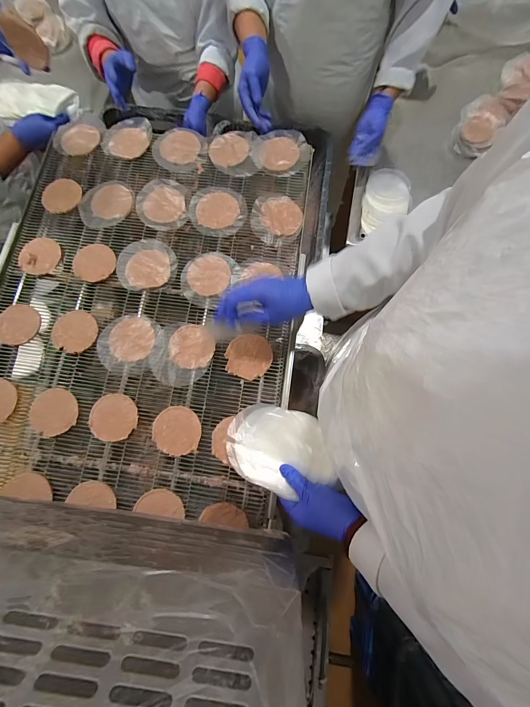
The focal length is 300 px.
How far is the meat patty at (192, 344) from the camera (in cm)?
56.3
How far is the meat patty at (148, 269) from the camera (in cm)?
60.2
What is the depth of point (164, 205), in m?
0.627
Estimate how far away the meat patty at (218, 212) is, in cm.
62.5
